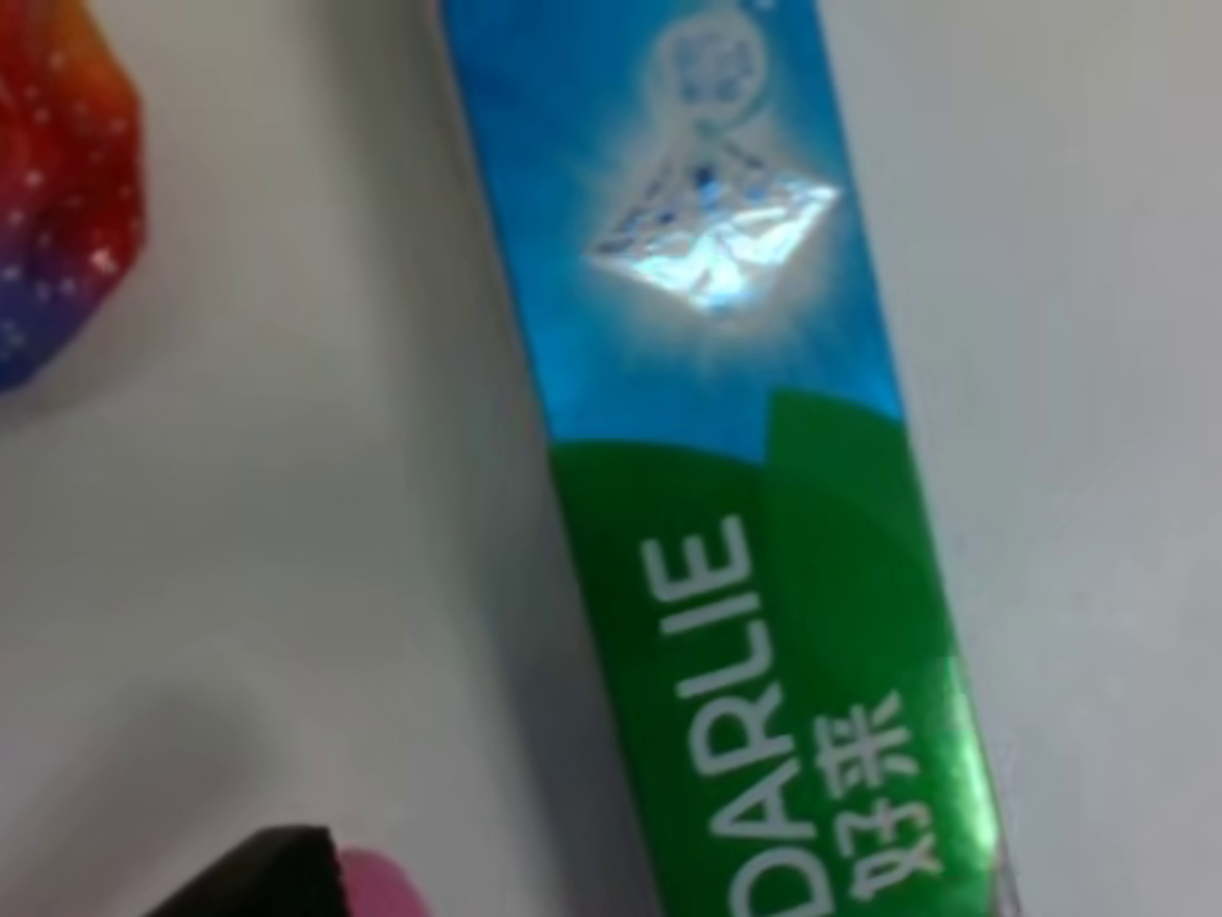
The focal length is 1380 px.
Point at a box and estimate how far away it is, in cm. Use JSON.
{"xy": [662, 142], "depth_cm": 19.5}
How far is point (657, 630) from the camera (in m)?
0.196
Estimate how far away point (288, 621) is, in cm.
21.8
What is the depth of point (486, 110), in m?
0.191
